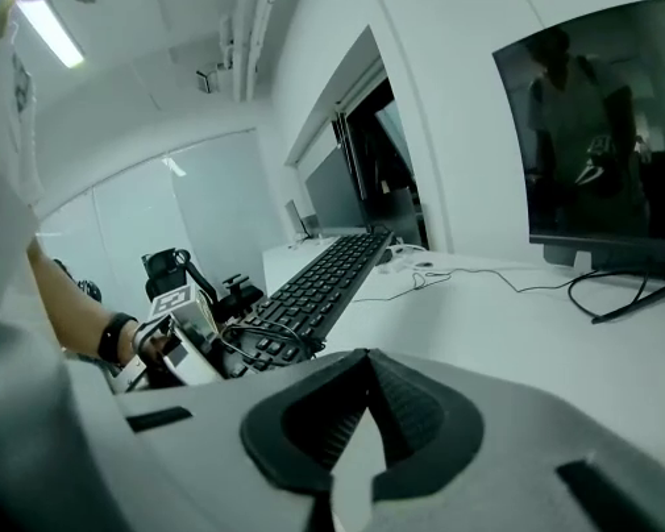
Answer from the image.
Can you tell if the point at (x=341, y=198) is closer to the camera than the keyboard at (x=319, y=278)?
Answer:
Nope.
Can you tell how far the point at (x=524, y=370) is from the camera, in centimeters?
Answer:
17.6 cm or so.
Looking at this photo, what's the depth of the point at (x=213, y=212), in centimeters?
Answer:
I'd say 235.1 cm.
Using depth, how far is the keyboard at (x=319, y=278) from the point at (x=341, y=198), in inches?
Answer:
22.4 in
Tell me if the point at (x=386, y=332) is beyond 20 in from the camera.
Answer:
Nope.
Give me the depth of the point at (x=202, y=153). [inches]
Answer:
The camera is 84.9 in from the point at (x=202, y=153).
